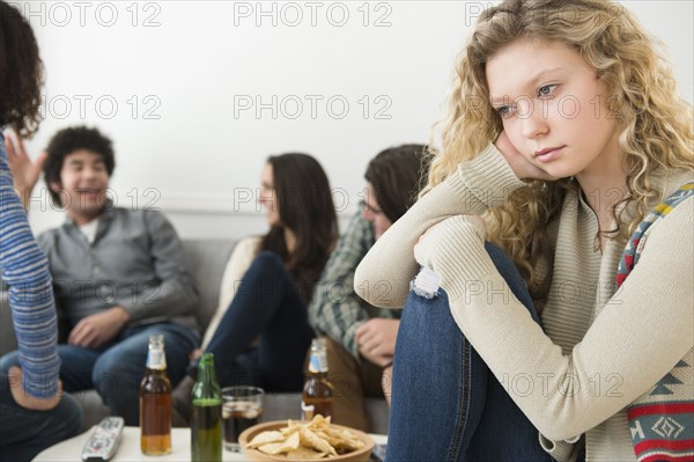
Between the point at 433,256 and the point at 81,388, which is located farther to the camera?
the point at 81,388

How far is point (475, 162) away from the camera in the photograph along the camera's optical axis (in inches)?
52.9

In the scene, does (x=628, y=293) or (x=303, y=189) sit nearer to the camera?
(x=628, y=293)

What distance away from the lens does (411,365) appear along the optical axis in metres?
1.20

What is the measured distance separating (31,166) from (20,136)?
14.2 inches

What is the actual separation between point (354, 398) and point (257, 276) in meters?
0.42

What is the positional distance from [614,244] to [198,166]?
2080 mm

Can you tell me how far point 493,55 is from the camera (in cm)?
131

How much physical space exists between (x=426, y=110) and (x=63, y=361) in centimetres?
139

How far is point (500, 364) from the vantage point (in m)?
1.11

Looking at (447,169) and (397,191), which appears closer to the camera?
(447,169)

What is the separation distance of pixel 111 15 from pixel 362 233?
1.46 metres

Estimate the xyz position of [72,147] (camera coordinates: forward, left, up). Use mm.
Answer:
(2891, 912, 276)

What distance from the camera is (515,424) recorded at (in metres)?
1.20

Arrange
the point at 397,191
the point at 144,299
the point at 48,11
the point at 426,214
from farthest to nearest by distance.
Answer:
the point at 48,11 > the point at 144,299 > the point at 397,191 > the point at 426,214

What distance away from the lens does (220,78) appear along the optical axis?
3.09 m

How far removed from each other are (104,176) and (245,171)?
1.59ft

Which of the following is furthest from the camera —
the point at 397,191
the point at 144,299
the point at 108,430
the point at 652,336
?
the point at 144,299

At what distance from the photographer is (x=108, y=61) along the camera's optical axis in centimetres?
319

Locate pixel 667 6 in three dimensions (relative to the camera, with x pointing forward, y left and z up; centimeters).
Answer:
(261, -96, 67)

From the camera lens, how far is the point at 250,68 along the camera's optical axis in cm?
306

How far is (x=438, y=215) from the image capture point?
1.31 metres

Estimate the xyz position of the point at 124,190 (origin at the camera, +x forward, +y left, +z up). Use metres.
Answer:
(3.18, 0.81, 0.15)
